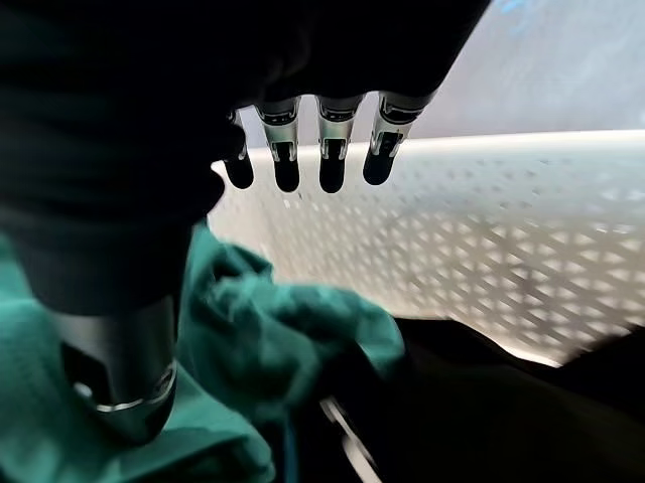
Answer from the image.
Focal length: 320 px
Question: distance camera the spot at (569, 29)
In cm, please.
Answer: The camera is 27.8 cm from the spot at (569, 29).

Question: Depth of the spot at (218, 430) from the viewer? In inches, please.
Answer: Approximately 3.9 in.

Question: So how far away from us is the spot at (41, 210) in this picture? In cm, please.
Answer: Estimated at 5.6 cm.

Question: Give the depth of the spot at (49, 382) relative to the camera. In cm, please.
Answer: The camera is 8.7 cm from the spot at (49, 382).

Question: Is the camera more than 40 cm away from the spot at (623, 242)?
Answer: no

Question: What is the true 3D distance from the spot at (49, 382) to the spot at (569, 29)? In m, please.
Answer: Looks like 0.430 m.

